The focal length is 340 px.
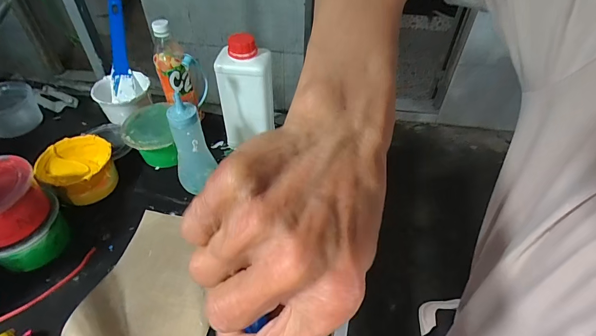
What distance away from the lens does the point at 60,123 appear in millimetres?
785

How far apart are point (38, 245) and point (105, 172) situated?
0.482 ft

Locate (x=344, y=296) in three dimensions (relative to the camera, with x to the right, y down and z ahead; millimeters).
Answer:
(18, 48, 128)

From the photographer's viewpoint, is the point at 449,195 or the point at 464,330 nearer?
the point at 464,330

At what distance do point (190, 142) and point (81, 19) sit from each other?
1.507ft

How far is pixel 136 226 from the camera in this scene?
0.55m

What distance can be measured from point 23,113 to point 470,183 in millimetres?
1588

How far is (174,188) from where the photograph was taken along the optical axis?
599 millimetres

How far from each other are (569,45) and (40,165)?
2.309ft

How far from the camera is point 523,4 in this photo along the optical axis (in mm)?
224

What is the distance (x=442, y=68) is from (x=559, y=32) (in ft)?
7.59

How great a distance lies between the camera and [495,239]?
1.037ft

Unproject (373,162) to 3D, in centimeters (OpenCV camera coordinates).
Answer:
(3.5, -0.3, 16.0)

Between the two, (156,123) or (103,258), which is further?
(156,123)

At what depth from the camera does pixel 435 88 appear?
2.25 m

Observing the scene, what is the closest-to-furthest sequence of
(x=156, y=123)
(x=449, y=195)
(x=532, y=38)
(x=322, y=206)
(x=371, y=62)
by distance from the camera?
(x=322, y=206), (x=371, y=62), (x=532, y=38), (x=156, y=123), (x=449, y=195)

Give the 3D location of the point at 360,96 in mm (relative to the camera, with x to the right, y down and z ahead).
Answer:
(31, -35, 170)

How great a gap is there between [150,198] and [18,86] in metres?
0.46

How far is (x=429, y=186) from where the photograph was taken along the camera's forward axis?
5.066ft

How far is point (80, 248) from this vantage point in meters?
0.53

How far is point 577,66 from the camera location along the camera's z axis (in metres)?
0.21

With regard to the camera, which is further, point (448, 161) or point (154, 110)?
point (448, 161)

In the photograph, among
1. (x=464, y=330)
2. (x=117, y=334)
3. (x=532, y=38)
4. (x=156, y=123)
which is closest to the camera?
(x=532, y=38)
